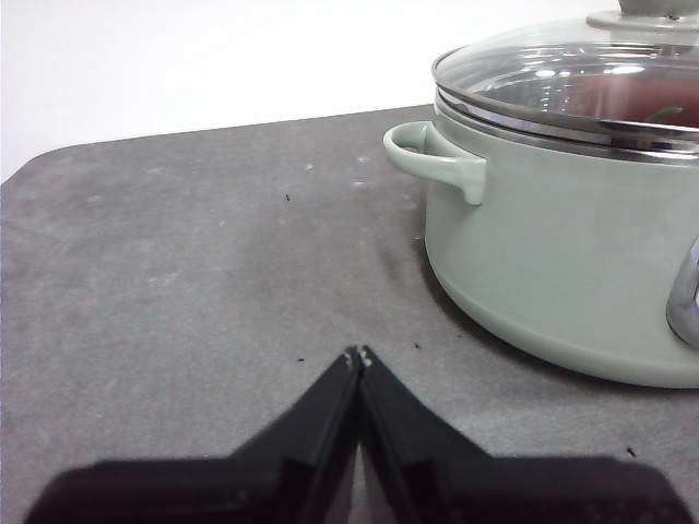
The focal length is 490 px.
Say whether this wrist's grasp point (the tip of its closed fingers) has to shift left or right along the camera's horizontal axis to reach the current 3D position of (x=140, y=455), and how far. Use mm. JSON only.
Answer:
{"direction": "left", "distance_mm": 111}

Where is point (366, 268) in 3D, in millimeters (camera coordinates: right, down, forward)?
(7, 4, 391)

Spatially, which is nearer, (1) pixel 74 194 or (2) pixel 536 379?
(2) pixel 536 379

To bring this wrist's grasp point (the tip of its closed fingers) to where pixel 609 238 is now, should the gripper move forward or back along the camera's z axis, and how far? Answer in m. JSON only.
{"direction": "forward", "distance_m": 0.082}

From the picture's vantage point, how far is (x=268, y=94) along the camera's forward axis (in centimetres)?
73.9

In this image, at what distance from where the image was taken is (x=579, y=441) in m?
0.243

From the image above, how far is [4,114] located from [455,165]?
2.302 ft

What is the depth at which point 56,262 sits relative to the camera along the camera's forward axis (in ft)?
1.417

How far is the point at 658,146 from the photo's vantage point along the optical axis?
19.2 cm

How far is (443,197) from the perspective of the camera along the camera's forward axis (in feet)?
0.931

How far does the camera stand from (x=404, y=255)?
403mm

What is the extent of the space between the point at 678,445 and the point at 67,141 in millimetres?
785

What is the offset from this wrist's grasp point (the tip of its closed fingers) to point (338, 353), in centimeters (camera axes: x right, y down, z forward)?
(-1.2, 3.0, 17.9)

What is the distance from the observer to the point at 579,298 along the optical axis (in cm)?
23.5

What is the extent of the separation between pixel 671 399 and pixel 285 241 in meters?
0.301

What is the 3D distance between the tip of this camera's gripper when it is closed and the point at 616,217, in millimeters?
141

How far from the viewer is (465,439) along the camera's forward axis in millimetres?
86

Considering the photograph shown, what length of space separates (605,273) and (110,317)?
0.321 metres

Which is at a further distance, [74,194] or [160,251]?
[74,194]

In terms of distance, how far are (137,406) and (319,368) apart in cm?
10.6

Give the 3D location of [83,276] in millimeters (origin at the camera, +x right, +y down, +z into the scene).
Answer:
(-224, 12, 408)

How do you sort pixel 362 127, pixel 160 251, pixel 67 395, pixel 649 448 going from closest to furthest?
pixel 649 448
pixel 67 395
pixel 160 251
pixel 362 127

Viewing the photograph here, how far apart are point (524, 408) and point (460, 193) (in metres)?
0.119

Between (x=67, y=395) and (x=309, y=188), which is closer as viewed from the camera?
(x=67, y=395)

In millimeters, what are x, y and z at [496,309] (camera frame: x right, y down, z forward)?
(76, 26, 273)

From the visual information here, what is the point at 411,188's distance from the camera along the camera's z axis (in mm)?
512

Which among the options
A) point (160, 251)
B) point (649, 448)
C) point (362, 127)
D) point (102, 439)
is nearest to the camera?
point (649, 448)
